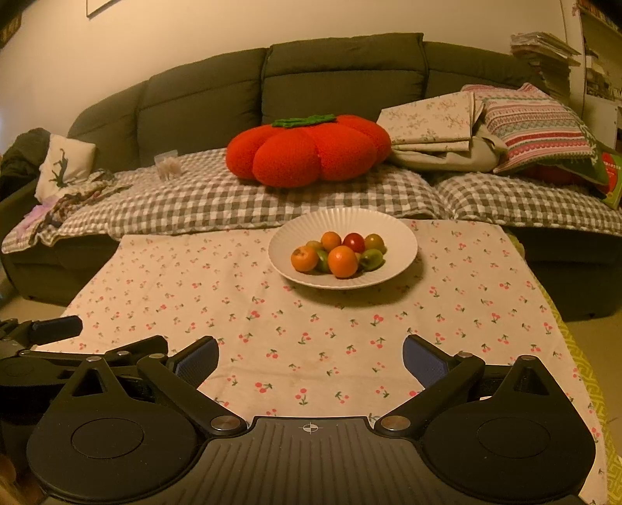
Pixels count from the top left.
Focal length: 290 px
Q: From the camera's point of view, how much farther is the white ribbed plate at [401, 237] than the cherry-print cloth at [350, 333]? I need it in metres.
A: 0.097 m
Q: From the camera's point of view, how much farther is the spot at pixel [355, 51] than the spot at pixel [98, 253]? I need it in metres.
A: 0.169 m
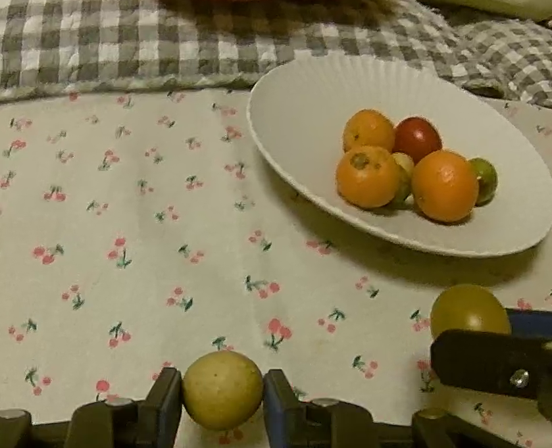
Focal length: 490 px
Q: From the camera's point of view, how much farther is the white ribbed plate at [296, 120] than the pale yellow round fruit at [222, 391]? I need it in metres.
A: 0.185 m
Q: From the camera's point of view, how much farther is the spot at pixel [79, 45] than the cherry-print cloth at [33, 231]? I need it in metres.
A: 0.089 m
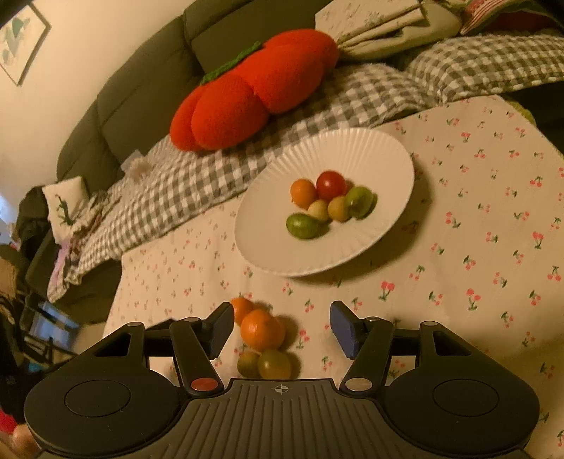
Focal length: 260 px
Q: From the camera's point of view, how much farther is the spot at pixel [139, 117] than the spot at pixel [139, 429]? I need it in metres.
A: 0.815 m
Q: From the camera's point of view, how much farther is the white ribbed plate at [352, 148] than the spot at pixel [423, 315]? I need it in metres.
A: 0.122 m
